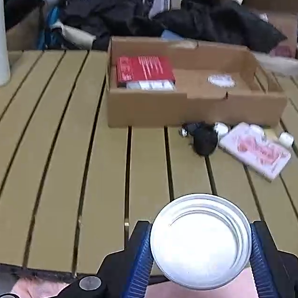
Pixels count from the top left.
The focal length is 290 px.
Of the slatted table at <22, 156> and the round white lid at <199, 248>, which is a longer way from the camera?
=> Probably the slatted table.
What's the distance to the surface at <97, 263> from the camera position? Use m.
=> About 0.292 m.
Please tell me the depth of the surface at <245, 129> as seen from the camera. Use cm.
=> Its depth is about 45.5 cm.
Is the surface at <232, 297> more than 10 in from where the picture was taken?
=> no
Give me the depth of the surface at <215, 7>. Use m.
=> 0.650 m.
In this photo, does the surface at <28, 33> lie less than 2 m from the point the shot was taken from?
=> yes
